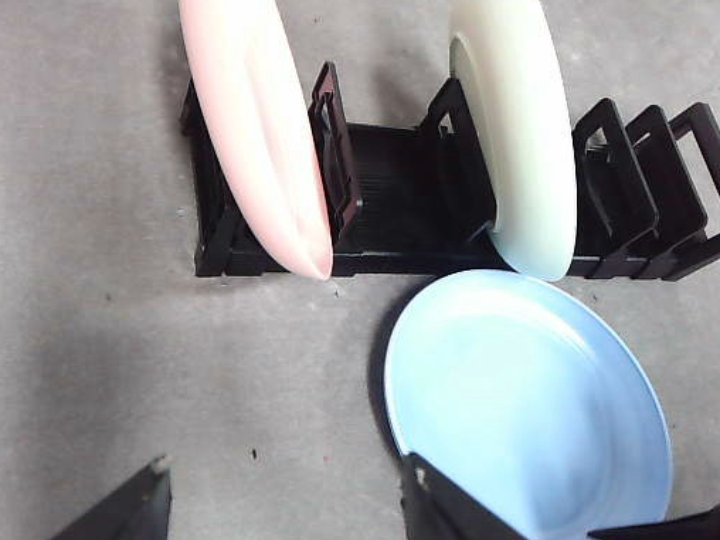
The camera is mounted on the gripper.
gripper advance to level with the rack at (x=391, y=207) = 351 mm.
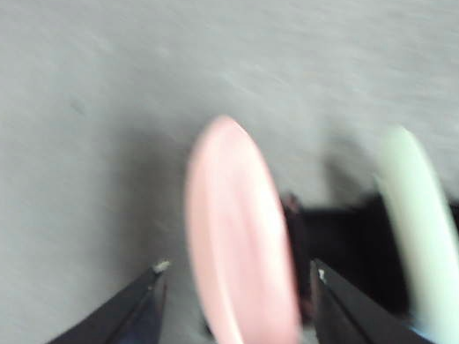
gripper advance to level with the green plate at (x=422, y=231) = 132 mm.
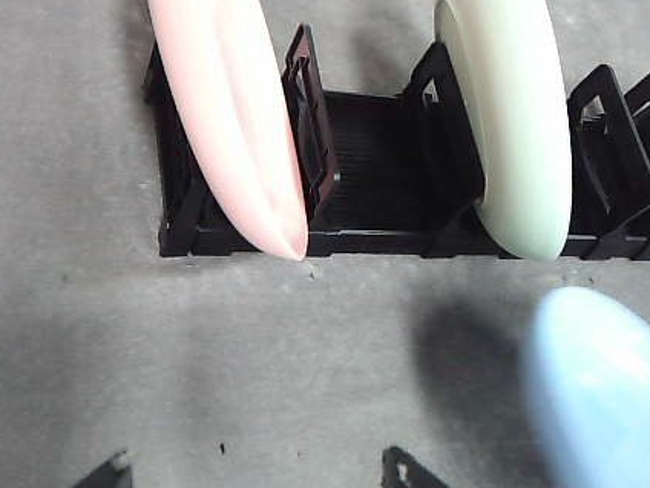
gripper advance to level with the pale green plate at (x=505, y=89) = 227 mm.
